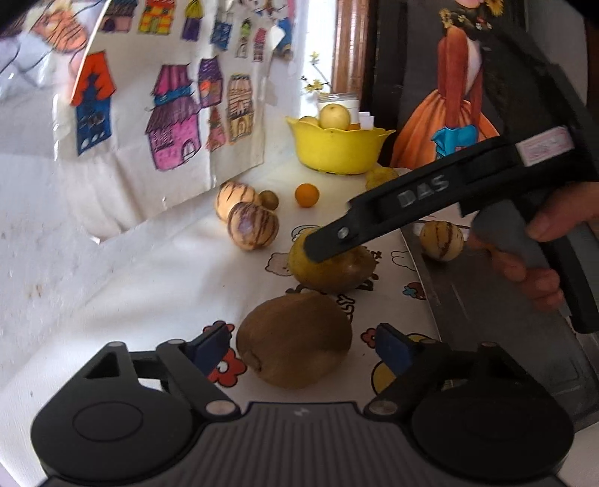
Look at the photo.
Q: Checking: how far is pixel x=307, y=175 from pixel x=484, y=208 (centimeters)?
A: 38.9 cm
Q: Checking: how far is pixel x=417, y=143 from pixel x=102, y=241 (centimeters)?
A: 95.2 cm
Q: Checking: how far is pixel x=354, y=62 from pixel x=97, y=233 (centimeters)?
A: 60.8 cm
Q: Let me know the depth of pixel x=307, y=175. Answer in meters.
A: 0.493 m
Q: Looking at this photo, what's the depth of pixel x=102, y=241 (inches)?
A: 6.3 in
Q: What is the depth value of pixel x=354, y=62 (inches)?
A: 19.8 in
